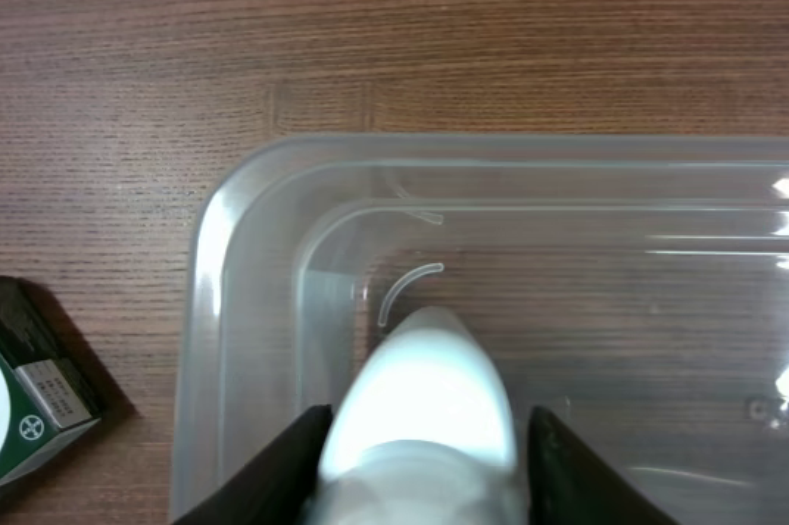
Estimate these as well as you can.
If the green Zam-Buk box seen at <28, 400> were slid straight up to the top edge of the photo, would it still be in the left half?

yes

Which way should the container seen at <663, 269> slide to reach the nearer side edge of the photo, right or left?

right

